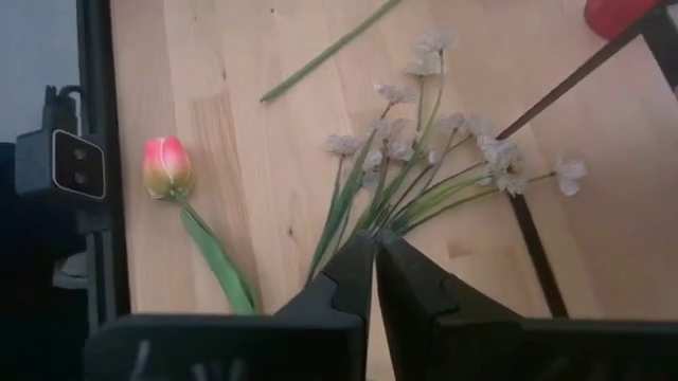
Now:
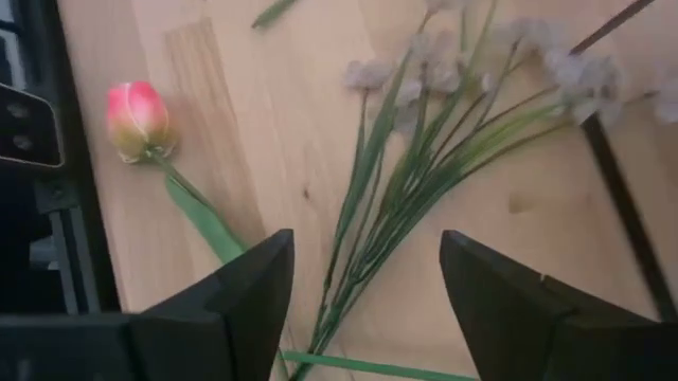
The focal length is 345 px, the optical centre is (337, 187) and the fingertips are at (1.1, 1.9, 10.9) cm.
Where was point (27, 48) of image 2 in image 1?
[87, 104]
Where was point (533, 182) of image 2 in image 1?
[467, 234]
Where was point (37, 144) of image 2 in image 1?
[89, 180]
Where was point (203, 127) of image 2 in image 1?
[215, 175]
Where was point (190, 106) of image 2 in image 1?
[206, 158]
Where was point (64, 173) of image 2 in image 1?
[102, 202]
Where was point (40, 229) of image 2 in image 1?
[69, 249]
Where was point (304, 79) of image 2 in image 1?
[295, 144]
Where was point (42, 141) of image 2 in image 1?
[93, 177]
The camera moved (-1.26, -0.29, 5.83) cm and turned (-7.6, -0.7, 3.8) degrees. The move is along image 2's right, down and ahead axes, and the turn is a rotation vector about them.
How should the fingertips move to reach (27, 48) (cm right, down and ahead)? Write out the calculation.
In image 1: (87, 104)
Lens distortion: small
With the camera's turn undone = (87, 104) rotated by (7.6, 0.7, -3.8) degrees = (77, 72)
Parallax in x = 77 - 27 = 50 px
Pixels from centre = 77 - 337 = -260 px
Depth = (focal length * move right - pixels from centre * move ahead) / parallax = (345 * (-1.26) - (-260) * 5.83) / 50 = (-434.7 - (-1515.8)) / 50 = 1081.1 / 50 = 21.6 cm
Right of the camera ≈ -19.7 cm
Down from the camera ≈ -8.9 cm
Offset = (right, down, depth) - fingertips = (-19.7, -8.9, 21.6) - (1.1, 1.9, 10.9) = (-20.8, -10.8, 10.7) cm
Between the fingers? no
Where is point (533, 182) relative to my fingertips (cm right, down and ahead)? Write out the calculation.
In image 1: (467, 234)
Lens distortion: small
With the camera's turn undone = (467, 234) rotated by (7.6, 0.7, -3.8) degrees = (472, 179)
Parallax in x = 472 - 533 = -61 px
Pixels from centre = 472 - 337 = 135 px
Depth = (focal length * move right - pixels from centre * move ahead) / parallax = (345 * (-1.26) - 135 * 5.83) / (-61) = (-434.7 - 787.05) / (-61) = -1221.75 / (-61) = 20.0 cm
Right of the camera = (x - centre x) * depth / focal length = (533 - 337) * 20.0 / 345 = 11.4 cm
Down from the camera = (y - centre y) * depth / focal length = (182 - 187) * 20.0 / 345 = -0.3 cm
Offset = (right, down, depth) - fingertips = (11.4, -0.3, 20.0) - (1.1, 1.9, 10.9) = (10.3, -2.2, 9.1) cm
Between the fingers? no
